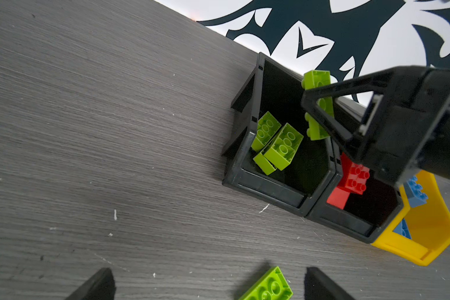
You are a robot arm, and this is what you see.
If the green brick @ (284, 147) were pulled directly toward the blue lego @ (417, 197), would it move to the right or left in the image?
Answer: Right.
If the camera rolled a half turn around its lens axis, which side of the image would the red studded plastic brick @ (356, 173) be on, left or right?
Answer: Left.
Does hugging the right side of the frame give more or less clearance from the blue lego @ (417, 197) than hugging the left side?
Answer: Less.
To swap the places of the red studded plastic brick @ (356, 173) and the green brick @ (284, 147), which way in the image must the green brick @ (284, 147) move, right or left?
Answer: Right.
